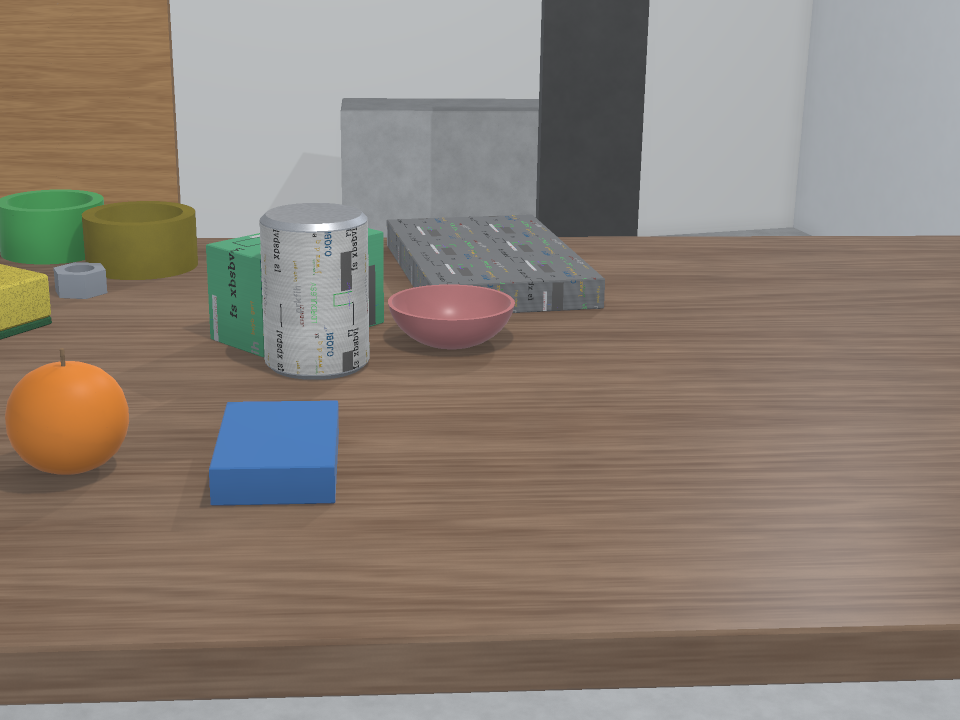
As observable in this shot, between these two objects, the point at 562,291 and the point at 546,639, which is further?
the point at 562,291

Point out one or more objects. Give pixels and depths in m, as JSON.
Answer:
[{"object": "nut", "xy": [80, 280], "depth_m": 1.139}, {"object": "box", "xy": [276, 454], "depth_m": 0.780}]

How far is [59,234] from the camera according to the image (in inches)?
48.86

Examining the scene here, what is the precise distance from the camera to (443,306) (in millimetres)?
1084

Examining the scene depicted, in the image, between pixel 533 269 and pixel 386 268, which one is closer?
pixel 533 269

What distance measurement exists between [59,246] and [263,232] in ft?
1.226

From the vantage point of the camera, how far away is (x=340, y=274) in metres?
0.945

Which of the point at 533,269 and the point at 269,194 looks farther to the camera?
the point at 269,194

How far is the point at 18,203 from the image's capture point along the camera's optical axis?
4.240 feet

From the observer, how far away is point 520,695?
2.247 meters

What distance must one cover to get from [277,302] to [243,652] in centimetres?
36.5

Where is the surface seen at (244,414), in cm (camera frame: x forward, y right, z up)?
(83.8, -14.1, -3.3)

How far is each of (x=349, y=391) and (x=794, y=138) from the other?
461.0cm

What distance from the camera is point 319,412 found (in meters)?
0.843

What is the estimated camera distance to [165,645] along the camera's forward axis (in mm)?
629

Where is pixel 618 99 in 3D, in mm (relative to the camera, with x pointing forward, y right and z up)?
(3561, 353, 664)

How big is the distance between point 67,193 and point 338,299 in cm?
47.8

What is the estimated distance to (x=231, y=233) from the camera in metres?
4.751
